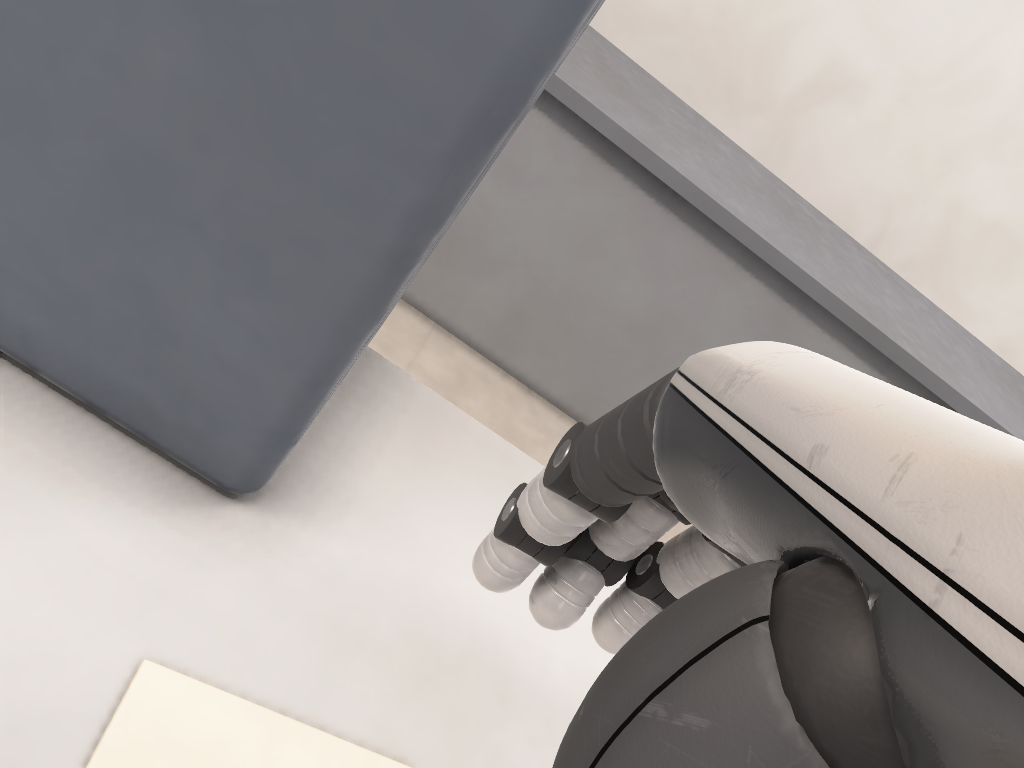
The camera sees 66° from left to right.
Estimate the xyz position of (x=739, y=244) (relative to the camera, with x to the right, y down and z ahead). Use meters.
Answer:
(0.525, -0.322, 1.817)

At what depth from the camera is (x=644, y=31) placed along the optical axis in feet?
8.606

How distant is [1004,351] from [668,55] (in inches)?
66.10

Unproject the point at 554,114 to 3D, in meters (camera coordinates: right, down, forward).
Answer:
(0.094, -0.598, 1.747)

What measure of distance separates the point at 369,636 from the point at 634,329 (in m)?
1.694

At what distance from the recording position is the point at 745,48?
101.66 inches

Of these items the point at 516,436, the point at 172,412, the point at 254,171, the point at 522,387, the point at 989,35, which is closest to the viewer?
the point at 254,171

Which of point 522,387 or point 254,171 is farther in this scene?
point 522,387

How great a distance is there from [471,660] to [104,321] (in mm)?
235

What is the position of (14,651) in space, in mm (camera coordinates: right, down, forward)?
(-184, 99, 292)

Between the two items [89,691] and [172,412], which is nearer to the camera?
[89,691]

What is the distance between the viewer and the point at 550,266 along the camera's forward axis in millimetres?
1962

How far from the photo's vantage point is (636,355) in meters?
2.050

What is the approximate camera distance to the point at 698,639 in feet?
0.332

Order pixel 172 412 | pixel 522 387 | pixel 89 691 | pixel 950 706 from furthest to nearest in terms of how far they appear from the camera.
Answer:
pixel 522 387 > pixel 172 412 > pixel 89 691 > pixel 950 706

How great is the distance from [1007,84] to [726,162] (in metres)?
1.205

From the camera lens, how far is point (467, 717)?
38.0 cm

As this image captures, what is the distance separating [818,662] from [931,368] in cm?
198.7

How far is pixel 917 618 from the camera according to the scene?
0.084 m

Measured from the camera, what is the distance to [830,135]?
2.673 m

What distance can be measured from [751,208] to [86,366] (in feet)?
5.613

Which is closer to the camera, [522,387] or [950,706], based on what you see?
[950,706]

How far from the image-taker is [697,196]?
1.726 metres
